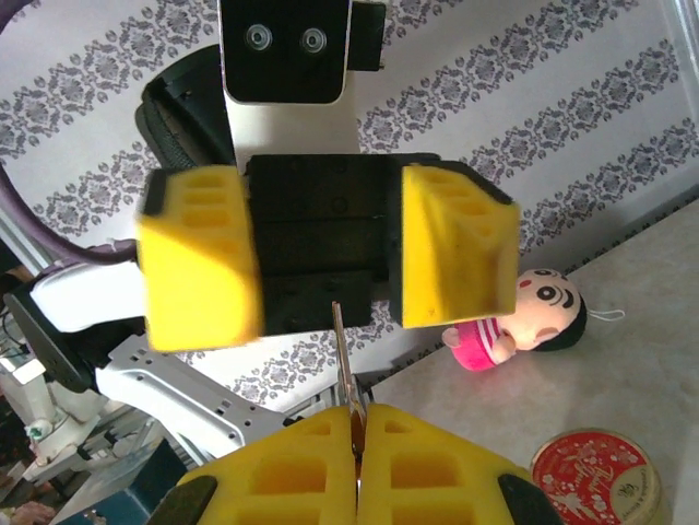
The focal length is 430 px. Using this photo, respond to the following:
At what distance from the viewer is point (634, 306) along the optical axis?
54.5cm

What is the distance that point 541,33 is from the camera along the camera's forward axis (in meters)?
0.645

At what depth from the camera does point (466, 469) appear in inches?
2.57

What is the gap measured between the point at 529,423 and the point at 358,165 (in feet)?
1.403

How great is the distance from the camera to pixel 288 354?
0.746 meters

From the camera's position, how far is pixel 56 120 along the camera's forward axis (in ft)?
2.009

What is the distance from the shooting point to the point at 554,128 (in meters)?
0.687

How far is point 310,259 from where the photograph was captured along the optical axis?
167 millimetres

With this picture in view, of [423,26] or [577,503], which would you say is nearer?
[577,503]

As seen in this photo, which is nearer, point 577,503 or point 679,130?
point 577,503

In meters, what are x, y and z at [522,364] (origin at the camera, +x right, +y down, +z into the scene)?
(0.227, 0.128, 0.563)

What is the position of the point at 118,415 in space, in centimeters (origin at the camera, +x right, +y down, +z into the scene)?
(-60.2, 38.5, 110.8)

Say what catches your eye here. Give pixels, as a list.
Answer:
- key (341, 350)

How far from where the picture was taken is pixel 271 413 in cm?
42.9

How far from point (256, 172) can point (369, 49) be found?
0.060m

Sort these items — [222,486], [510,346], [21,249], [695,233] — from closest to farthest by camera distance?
[222,486], [510,346], [695,233], [21,249]

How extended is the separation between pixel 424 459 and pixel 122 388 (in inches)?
17.15

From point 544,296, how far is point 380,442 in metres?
0.501
